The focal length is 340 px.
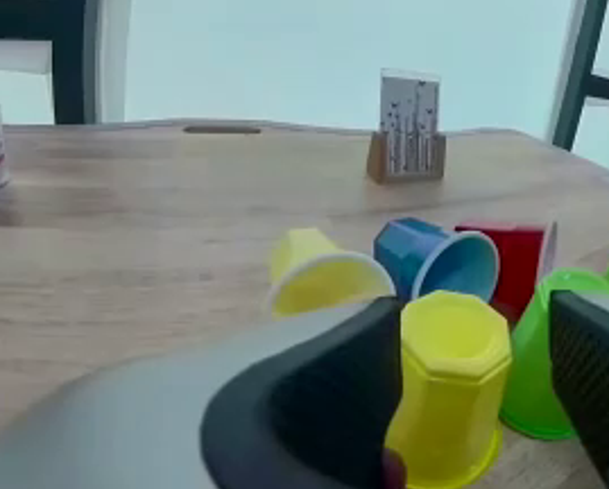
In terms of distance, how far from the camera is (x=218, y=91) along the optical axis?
34.25 inches

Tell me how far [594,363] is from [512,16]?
1.272 m

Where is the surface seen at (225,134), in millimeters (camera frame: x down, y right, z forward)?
(-162, -130, 550)

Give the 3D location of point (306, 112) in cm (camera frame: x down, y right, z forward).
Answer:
(-35.7, -1.0, 93.6)

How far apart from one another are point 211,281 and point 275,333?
20.1cm

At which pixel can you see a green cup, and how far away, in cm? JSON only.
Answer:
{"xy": [542, 374], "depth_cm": 14.1}

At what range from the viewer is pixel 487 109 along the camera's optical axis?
3.406 feet

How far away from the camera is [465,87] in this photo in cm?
97.0

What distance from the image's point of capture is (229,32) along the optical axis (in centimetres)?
78.9

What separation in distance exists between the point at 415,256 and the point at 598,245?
256 millimetres

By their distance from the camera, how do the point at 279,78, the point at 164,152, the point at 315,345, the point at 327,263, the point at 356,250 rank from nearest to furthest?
the point at 315,345 < the point at 327,263 < the point at 356,250 < the point at 164,152 < the point at 279,78

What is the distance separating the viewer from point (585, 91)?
980mm

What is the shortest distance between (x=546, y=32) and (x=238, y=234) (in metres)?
1.329

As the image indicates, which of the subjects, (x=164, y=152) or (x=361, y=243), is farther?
(x=164, y=152)

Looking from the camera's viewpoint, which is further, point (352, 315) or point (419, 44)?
point (419, 44)

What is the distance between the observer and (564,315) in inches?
2.91

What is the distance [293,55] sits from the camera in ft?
2.756

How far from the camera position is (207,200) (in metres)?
0.378

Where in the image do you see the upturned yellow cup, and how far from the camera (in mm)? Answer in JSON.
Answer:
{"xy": [453, 395], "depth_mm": 118}
